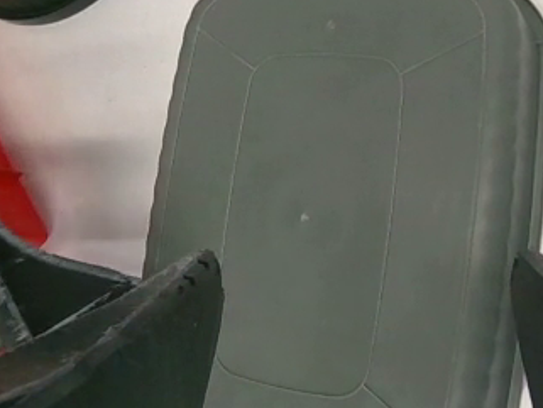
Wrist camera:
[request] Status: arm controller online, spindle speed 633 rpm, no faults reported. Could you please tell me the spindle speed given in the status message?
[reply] The spindle speed is 633 rpm.
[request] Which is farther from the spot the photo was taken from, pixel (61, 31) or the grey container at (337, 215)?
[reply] Pixel (61, 31)
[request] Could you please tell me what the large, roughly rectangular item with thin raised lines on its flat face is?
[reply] It looks like a plastic container or lid.
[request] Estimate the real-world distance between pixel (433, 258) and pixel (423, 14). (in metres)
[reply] About 0.140 m
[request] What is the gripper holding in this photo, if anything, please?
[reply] Nothing that can be seen
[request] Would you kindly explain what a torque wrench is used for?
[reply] A torque wrench is used to tighten a bolt or nut to a chosen torque.
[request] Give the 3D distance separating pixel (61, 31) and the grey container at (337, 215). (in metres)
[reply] About 0.328 m
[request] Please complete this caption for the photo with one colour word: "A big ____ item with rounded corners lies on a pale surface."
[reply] Grey
